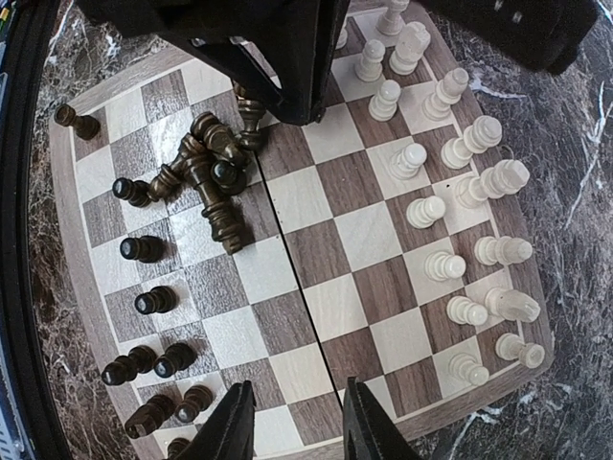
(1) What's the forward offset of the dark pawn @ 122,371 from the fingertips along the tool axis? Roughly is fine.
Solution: roughly 0.03 m
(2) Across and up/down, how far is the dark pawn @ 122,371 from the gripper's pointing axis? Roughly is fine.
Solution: 0.09 m left / 0.04 m down
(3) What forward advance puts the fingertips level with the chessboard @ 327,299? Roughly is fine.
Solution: roughly 0.08 m
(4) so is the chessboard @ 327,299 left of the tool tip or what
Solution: no
